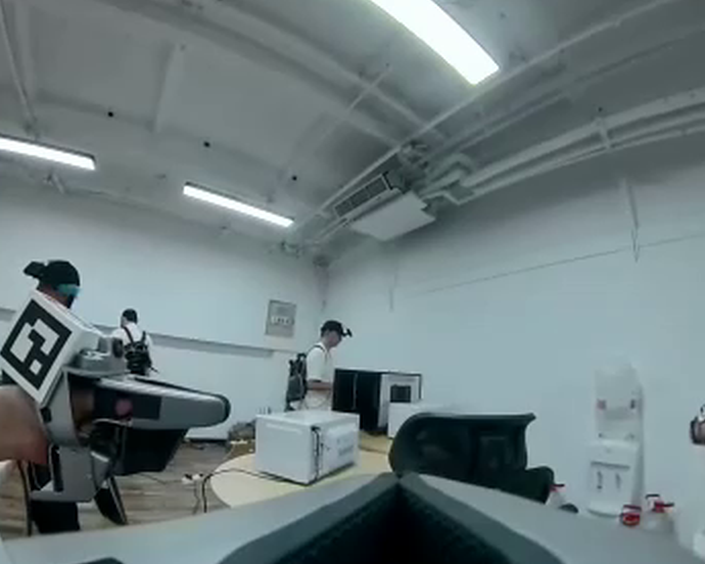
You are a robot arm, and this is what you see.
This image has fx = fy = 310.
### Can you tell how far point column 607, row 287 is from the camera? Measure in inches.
66.5 in

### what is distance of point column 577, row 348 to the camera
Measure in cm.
175.1 cm

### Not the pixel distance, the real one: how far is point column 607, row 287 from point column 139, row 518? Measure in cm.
375.0 cm

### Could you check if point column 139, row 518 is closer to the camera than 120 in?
yes

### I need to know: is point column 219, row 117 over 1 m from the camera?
yes

